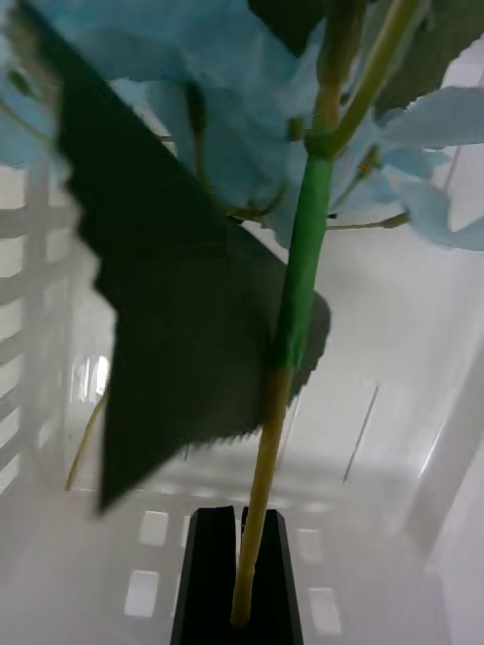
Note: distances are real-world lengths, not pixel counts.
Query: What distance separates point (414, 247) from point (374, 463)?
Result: About 14.3 cm.
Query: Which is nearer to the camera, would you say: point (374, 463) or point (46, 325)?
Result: Pretty sure it's point (46, 325).
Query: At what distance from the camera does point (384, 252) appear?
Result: Looks like 21.6 cm.
